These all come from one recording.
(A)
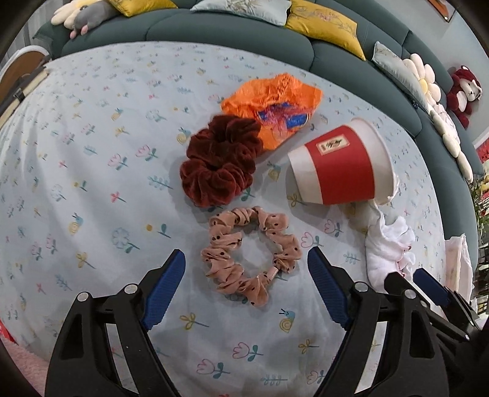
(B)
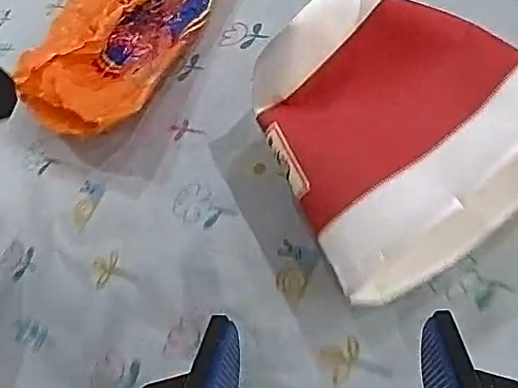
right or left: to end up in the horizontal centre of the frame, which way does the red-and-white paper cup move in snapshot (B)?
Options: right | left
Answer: left
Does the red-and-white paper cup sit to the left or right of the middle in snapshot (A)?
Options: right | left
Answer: right
